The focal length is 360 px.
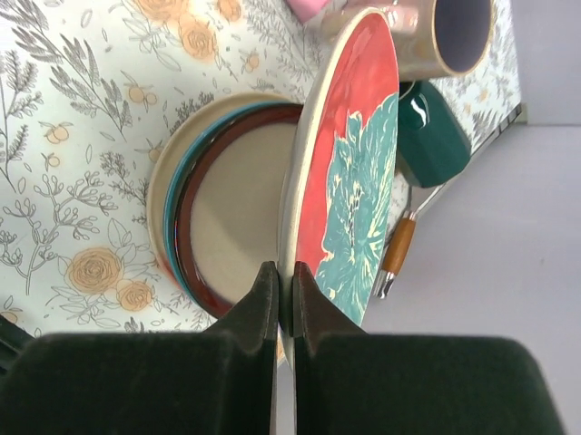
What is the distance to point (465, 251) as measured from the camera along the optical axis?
1.578 feet

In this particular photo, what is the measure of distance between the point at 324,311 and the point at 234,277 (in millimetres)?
235

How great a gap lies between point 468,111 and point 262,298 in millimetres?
535

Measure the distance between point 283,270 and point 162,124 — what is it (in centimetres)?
21.4

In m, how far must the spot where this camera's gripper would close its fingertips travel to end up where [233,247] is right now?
0.169

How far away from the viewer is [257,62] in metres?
0.317

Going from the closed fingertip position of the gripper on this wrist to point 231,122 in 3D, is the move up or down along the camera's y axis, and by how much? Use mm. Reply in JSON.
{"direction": "up", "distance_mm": 93}

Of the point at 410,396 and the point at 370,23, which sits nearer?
the point at 410,396

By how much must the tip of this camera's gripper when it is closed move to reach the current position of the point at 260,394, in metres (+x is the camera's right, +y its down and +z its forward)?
(-0.003, 0.008, -0.094)

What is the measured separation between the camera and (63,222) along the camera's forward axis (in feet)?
0.859

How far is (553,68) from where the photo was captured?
0.547m

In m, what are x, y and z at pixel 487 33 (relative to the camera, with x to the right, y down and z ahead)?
(0.173, -0.166, 0.310)

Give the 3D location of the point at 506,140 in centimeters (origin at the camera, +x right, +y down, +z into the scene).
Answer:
(38.0, -14.4, 62.3)

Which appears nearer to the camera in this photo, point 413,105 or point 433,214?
point 413,105

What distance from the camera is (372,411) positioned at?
2.9 centimetres

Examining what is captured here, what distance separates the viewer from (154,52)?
0.269 m

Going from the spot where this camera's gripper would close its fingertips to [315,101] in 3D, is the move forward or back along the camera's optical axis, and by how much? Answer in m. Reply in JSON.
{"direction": "back", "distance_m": 0.020}

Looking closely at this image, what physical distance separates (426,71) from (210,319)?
0.995 feet

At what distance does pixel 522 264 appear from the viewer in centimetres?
43.0

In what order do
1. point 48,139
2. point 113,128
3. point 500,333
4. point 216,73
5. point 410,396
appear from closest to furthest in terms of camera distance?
point 410,396, point 48,139, point 113,128, point 216,73, point 500,333

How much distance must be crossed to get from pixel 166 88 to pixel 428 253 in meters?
0.399

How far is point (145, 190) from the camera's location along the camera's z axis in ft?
0.953

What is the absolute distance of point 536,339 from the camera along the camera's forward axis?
1.183ft

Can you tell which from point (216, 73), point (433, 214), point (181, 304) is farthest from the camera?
point (433, 214)

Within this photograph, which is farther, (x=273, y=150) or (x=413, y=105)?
(x=413, y=105)

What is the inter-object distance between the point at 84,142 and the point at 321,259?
0.194m

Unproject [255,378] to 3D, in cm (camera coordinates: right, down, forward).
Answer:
(-0.5, 2.2, 4.9)
